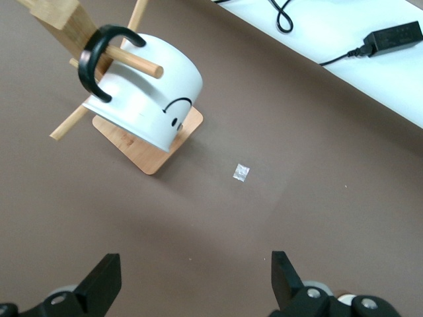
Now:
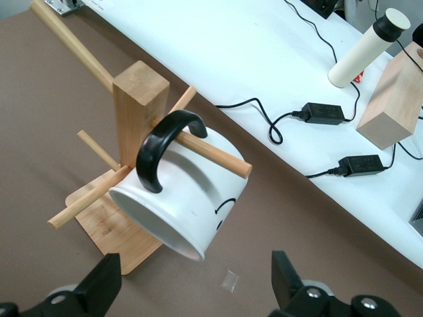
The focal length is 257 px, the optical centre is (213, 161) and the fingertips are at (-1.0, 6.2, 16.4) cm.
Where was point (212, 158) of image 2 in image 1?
[131, 65]
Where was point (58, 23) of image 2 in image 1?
out of view
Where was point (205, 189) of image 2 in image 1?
[148, 93]
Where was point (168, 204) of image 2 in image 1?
[118, 110]
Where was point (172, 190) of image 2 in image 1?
[120, 98]
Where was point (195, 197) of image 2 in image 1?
[140, 101]
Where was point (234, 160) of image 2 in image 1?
[145, 64]
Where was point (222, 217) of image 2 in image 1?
[174, 115]
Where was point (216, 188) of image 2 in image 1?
[159, 91]
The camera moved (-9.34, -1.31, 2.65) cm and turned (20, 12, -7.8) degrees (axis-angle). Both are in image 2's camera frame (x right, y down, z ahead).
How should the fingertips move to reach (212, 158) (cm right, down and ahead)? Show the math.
Same point in image 1: (131, 65)
Lens distortion: small
With the camera's turn undone = (131, 65) rotated by (-20, -12, 7.8) degrees = (84, 141)
Shift in x = 84 − 212 = -128 px
Pixels from centre = 84 − 213 = -129 px
Depth = (focal length × move right − pixels from centre × move ahead) ÷ shift = (257 × (-9.34) − (-129) × 2.65) ÷ (-128) = (-2400.38 − (-341.85)) ÷ (-128) = -2058.53 ÷ (-128) = 16.1 cm
Right of the camera = (x − centre x) × depth ÷ focal length = (212 − 213) × 16.1 ÷ 257 = -0.1 cm
Down from the camera = (y − centre y) × depth ÷ focal length = (158 − 161) × 16.1 ÷ 257 = -0.2 cm
Offset = (right, down, depth) − fingertips = (-0.1, -0.2, 16.1) − (-1.0, 6.2, 16.4) = (0.9, -6.4, -0.3) cm
Between the fingers? no
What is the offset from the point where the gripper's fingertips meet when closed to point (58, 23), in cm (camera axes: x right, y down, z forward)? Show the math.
Same point in image 1: out of view, so can't triangulate
Depth by eye ≈ 16.2 cm
Right of the camera ≈ -9.9 cm
Down from the camera ≈ -8.8 cm
Offset = (right, down, depth) − fingertips = (-9.9, -8.8, 16.2) − (-1.0, 6.2, 16.4) = (-8.9, -15.0, -0.2) cm
Between the fingers? no
